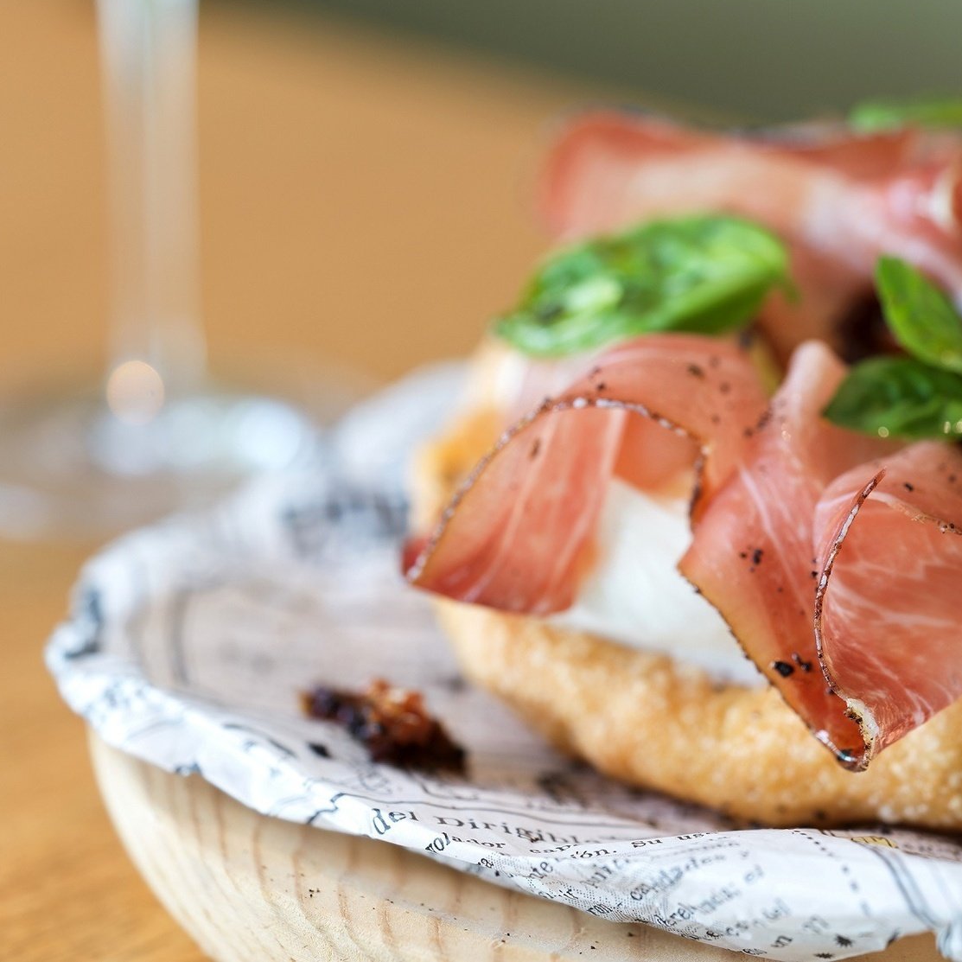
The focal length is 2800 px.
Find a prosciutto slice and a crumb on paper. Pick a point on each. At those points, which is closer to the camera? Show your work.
Prosciutto slice: at (792, 200), depth: about 34.5 cm
Crumb on paper: at (388, 724), depth: about 29.9 cm
Comparison: 29.9 < 34.5
Closer to the camera: crumb on paper
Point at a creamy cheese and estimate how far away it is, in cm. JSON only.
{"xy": [653, 588], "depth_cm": 29.4}
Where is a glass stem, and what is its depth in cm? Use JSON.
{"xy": [151, 131], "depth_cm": 43.2}
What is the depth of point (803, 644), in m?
0.277
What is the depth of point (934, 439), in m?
0.296
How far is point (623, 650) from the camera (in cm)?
30.2
